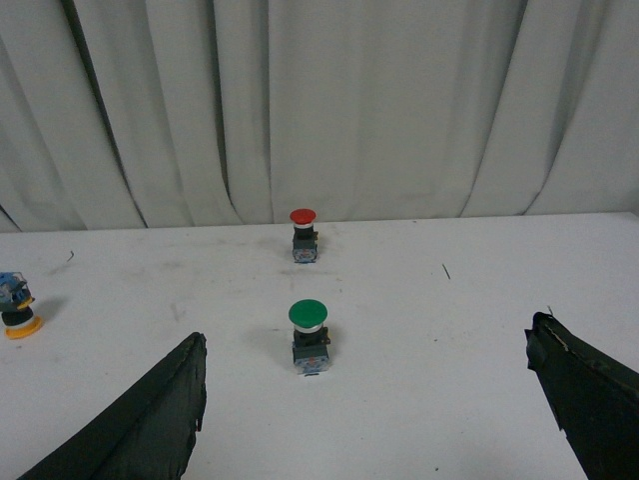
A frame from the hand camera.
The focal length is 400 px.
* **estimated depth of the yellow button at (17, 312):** 47.1 cm
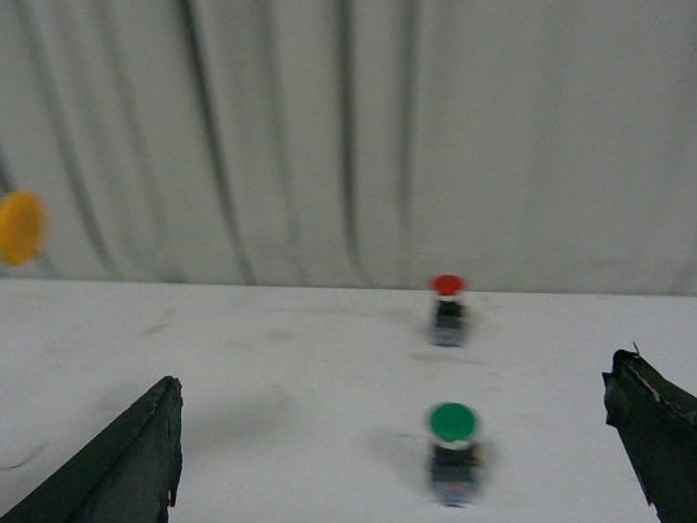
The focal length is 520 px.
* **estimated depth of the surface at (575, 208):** 62.2 cm
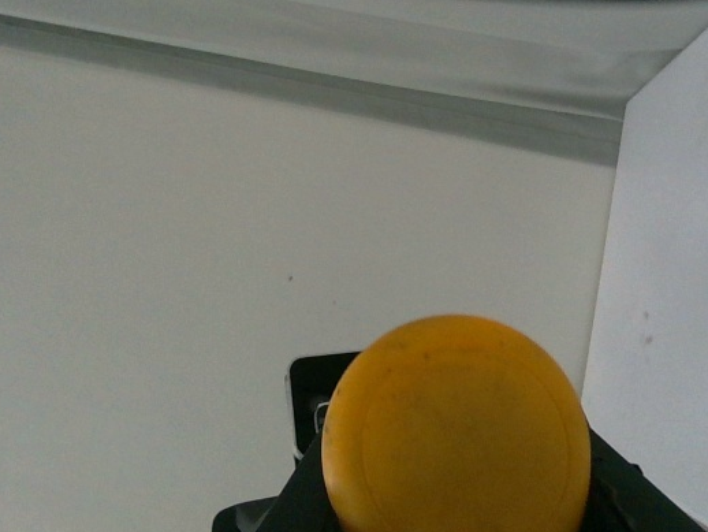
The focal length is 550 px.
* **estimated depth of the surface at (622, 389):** 61.0 cm
